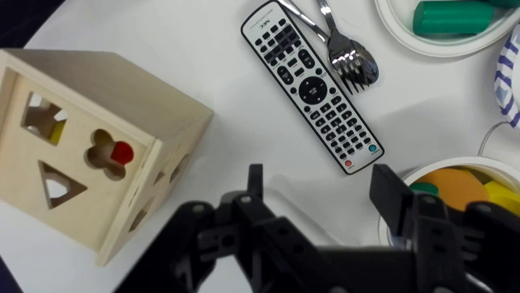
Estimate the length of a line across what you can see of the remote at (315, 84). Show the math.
Real span ~ 4.8 cm
Opposite edges: (292, 102), (330, 74)
Span in the image = sqrt((330 - 292)**2 + (102 - 74)**2) = 47 px
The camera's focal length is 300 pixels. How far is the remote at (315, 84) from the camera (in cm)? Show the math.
Distance from the camera = focal length * real span / span in the image = 300 * 4.8 / 47 = 30.6 cm
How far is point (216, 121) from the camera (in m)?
0.35
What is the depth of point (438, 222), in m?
0.10
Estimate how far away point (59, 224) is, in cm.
26.7
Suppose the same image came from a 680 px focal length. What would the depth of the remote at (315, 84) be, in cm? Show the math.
Distance from the camera = focal length * real span / span in the image = 680 * 4.8 / 47 = 69.4 cm
